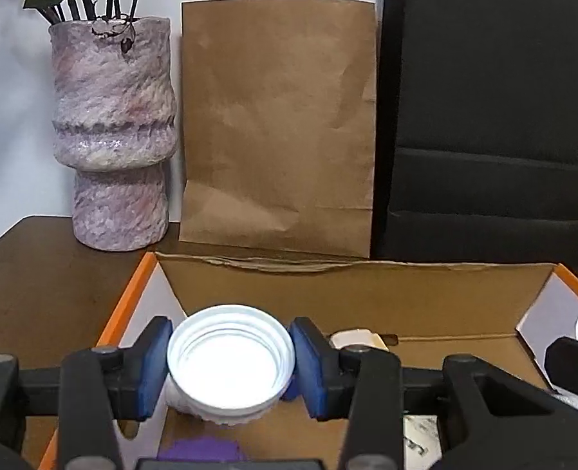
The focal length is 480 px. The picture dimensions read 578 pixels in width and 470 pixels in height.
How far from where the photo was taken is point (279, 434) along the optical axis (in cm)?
27.5

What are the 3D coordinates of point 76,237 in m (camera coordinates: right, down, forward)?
(-0.235, 0.004, 0.496)

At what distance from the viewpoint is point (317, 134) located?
0.47m

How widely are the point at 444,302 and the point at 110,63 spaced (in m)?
0.35

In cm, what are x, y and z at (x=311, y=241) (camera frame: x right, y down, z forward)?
(2.3, 0.6, 50.2)

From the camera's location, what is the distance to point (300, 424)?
0.28 metres

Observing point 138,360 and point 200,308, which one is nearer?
point 138,360

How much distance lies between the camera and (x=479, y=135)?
0.44 metres

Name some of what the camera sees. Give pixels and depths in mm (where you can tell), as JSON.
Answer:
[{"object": "brown table", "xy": [30, 290], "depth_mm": 395}, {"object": "open cardboard box", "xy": [358, 290], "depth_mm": 354}, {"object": "purple lid", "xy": [201, 451]}, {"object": "black paper bag", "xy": [494, 103], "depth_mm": 425}, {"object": "white screw lid", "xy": [230, 370], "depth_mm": 136}, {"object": "brown paper bag", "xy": [278, 122], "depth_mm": 474}]

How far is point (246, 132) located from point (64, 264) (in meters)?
0.23

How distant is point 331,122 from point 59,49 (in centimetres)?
27.7

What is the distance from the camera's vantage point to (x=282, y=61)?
457 mm

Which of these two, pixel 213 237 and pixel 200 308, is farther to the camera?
pixel 213 237

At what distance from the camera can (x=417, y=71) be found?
41.5 centimetres

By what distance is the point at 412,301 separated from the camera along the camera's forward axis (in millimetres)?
359

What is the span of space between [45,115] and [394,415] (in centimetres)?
58.3

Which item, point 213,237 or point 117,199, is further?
point 213,237

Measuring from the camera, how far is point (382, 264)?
34.6cm
